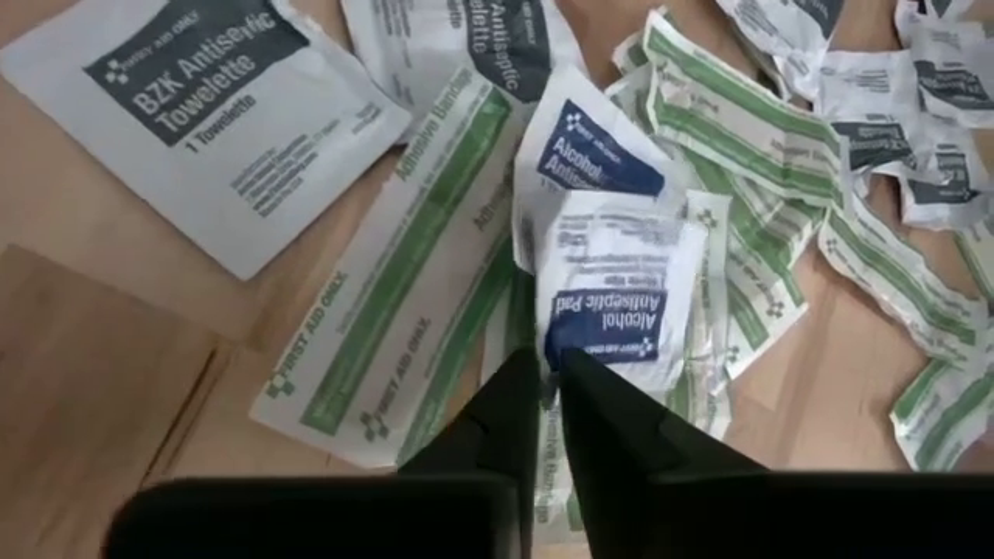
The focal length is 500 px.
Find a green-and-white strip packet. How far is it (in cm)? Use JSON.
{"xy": [357, 393], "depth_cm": 9.7}
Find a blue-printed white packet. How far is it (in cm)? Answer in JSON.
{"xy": [618, 255], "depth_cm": 11.4}
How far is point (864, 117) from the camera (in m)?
0.18
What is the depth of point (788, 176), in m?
0.16
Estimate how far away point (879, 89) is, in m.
0.18
